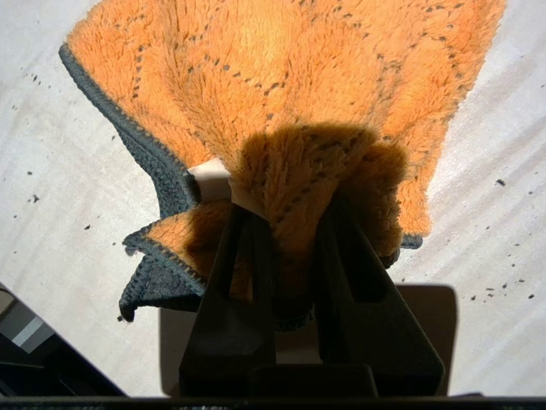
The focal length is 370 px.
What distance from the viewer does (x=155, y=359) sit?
0.498 ft

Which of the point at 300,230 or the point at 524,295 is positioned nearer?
the point at 300,230

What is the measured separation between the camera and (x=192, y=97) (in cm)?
11.2

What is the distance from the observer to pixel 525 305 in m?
0.14

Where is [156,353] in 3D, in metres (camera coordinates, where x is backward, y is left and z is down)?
(-0.151, 0.049, 0.062)

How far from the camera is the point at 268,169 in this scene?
0.356ft

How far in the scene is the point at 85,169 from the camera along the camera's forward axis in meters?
0.14

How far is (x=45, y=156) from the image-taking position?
0.14 meters

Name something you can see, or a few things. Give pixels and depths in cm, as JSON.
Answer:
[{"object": "cloth", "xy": [282, 85], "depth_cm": 10.9}, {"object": "tabletop", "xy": [521, 143], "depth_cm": 14.2}]

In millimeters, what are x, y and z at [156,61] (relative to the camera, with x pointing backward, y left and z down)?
(-116, 37, -46)

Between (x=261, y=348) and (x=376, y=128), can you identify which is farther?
(x=376, y=128)

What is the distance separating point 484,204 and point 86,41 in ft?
0.50

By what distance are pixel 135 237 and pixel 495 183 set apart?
0.441 ft

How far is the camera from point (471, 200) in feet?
0.47

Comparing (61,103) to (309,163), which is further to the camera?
(61,103)

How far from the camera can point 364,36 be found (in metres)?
0.11

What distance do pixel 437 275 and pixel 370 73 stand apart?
85 millimetres

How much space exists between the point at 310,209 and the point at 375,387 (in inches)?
2.04
